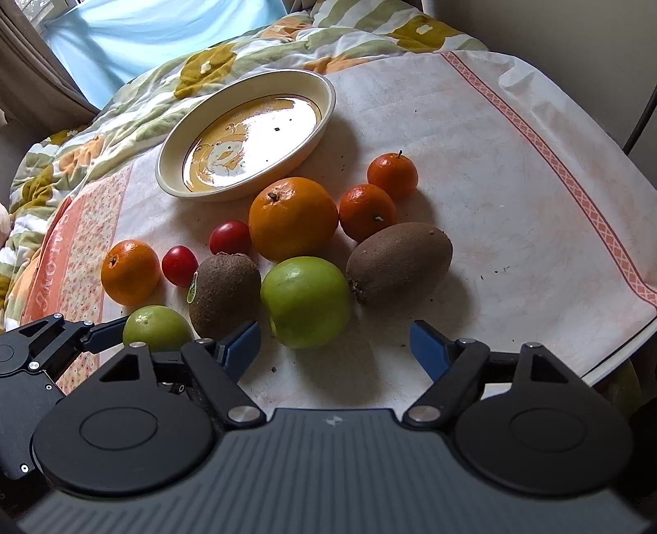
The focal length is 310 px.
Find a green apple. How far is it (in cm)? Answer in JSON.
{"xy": [304, 293], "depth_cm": 15.9}
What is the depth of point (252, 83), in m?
0.329
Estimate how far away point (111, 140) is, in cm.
81.7
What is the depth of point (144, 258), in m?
0.222
